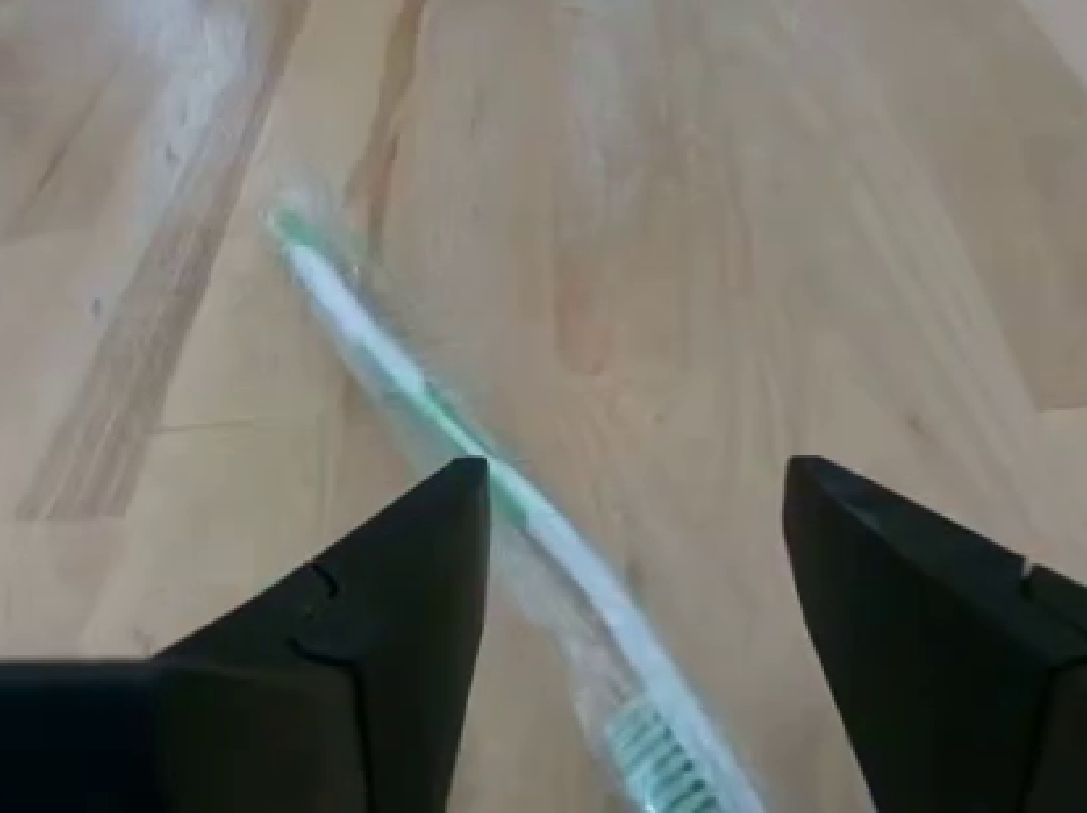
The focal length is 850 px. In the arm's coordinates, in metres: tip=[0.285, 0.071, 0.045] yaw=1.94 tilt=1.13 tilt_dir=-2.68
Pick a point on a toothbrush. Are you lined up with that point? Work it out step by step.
Toothbrush: at (669, 756)
Going straight down, the gripper lands at: (674, 650)
Gap right in the picture ≈ -0.002 m
Gap up in the picture ≈ -0.017 m
Picture right, in the arm's axes = (cos(yaw), sin(yaw)) = (cos(1.94), sin(1.94)) = (-0.361, 0.933)
Picture up, in the arm's axes = (-sin(yaw), cos(yaw)) = (-0.933, -0.361)
Move = gap right × picture right + gap up × picture up = -0.002 × (-0.361, 0.933) + (-0.017) × (-0.933, -0.361) = (0.017, 0.004) m
New position = tip + move = (0.285, 0.071) + (0.017, 0.004) = (0.302, 0.075) m
Length of the move = √(0.017² + 0.004²) = 0.017 m
Lined up (within 0.02 m)? 0.017 < 0.02, so yes
